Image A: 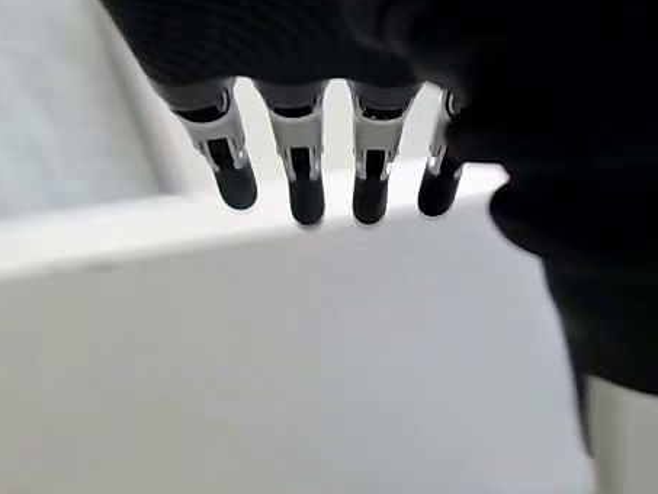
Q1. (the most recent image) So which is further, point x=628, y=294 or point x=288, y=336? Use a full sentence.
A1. Depth comparison of point x=628, y=294 and point x=288, y=336: the farther is point x=288, y=336.

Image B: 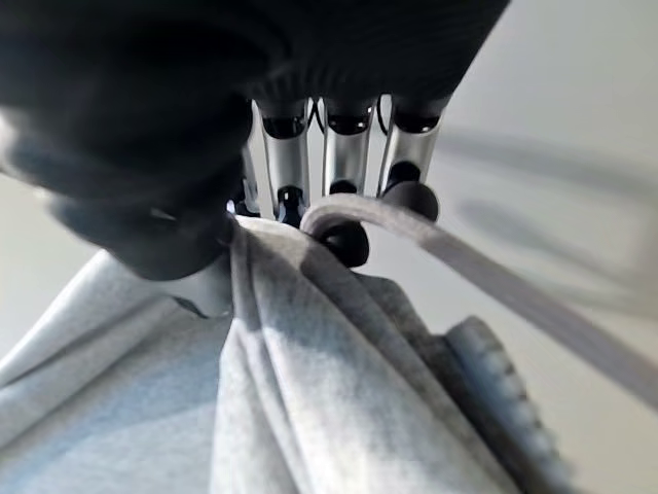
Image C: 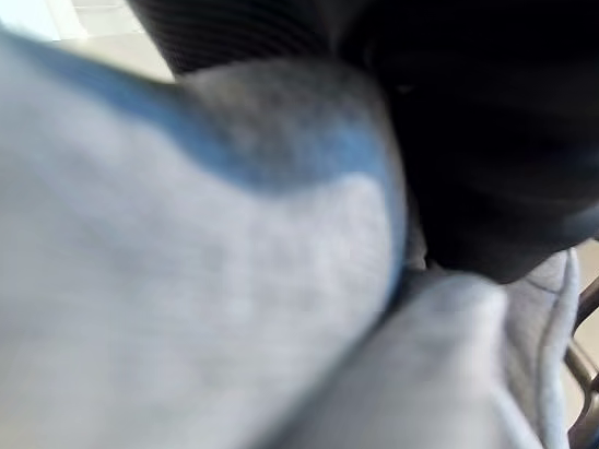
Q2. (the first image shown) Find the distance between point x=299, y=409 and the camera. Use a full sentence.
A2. The photo places point x=299, y=409 at a depth of 0.52 m.

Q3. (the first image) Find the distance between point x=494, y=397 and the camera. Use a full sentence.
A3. Along the camera's viewing axis, point x=494, y=397 is 0.53 m out.

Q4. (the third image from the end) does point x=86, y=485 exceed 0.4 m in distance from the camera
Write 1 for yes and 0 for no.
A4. 1

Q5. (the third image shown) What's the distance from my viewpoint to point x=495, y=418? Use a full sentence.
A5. The range from the camera to point x=495, y=418 is 0.06 m.

